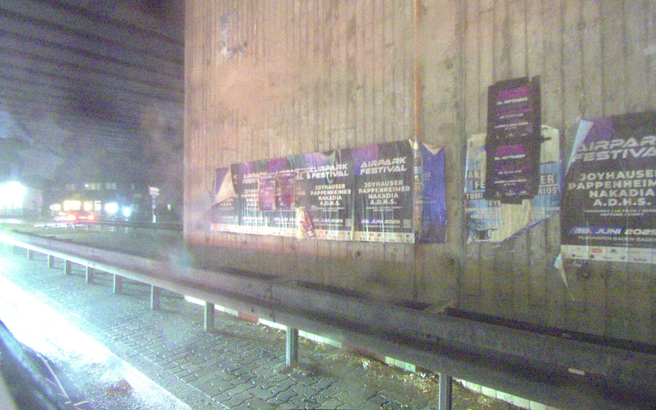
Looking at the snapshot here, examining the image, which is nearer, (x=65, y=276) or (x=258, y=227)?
(x=258, y=227)

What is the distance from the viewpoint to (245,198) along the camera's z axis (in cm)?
414

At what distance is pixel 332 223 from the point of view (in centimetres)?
327

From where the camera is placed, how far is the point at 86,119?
44.6ft

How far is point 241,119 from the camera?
4.17 meters

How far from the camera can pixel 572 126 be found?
2108 mm

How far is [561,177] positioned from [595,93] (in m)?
0.51

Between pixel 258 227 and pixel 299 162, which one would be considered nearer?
pixel 299 162

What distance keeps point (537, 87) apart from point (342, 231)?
184 centimetres

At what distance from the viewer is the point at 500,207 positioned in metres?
2.35

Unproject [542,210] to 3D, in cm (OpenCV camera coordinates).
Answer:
(143, 4, 222)

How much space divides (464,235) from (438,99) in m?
1.06

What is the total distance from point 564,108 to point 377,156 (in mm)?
1356

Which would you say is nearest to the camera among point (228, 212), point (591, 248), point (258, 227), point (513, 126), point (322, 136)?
point (591, 248)

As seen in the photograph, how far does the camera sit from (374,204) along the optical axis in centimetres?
299

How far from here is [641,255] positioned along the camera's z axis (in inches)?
74.7

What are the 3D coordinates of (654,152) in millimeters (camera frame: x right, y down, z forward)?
(1822, -275, 1874)

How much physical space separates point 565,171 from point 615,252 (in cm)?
53

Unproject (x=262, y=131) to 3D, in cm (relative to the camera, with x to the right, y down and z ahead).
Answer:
(-71, -82, 397)

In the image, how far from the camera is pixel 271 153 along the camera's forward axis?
12.6ft

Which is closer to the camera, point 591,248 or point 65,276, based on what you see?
point 591,248

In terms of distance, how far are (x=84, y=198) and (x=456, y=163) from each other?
2736 inches

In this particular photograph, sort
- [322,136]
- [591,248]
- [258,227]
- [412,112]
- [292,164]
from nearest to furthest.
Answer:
[591,248]
[412,112]
[322,136]
[292,164]
[258,227]
